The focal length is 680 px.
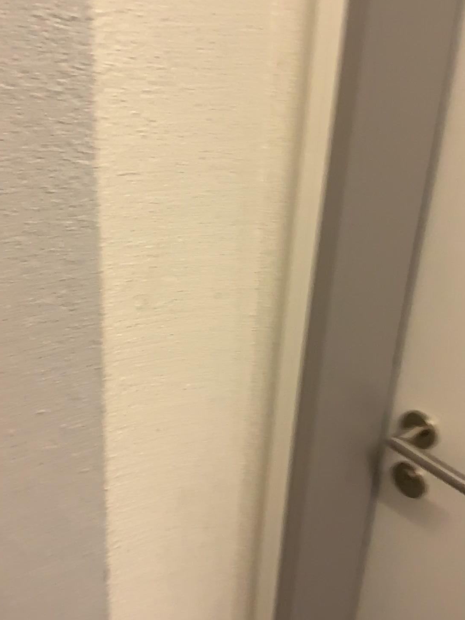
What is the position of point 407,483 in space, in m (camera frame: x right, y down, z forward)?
(0.25, 0.25, 1.00)

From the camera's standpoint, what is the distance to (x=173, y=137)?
2.15ft

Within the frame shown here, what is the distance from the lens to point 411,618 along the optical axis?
1061 millimetres

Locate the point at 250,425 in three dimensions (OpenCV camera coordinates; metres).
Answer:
(0.03, 0.16, 0.98)

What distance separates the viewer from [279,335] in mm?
917

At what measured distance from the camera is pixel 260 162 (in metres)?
0.80

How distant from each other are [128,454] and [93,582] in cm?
15

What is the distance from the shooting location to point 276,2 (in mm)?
721

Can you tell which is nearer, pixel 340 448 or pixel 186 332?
pixel 186 332

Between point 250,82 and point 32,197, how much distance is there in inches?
11.5

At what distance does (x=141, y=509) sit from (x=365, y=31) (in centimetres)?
58

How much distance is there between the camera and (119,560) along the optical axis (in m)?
0.76

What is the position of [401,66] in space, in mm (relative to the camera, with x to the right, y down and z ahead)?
(180, -260, 720)

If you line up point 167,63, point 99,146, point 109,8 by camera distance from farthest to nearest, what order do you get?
1. point 167,63
2. point 99,146
3. point 109,8

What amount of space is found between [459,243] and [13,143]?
53 centimetres

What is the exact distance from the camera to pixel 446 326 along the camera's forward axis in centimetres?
87

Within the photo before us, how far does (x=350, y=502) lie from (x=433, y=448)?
0.16 metres

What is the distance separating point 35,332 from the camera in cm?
64

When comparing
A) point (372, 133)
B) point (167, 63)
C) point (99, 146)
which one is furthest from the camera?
point (372, 133)

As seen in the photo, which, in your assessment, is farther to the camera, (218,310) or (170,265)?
(218,310)

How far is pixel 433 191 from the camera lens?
0.82 m

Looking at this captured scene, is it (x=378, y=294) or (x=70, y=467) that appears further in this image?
(x=378, y=294)

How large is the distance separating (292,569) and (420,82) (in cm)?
70
